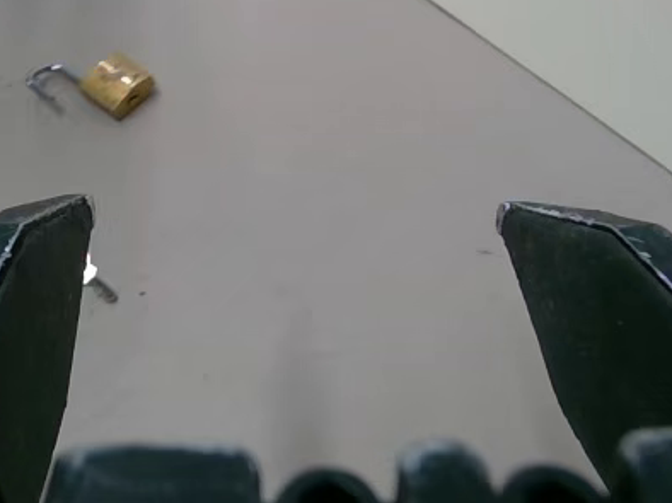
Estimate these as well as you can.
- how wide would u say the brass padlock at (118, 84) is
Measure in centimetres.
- ~2.5 centimetres
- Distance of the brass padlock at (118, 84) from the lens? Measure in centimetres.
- ~26.6 centimetres
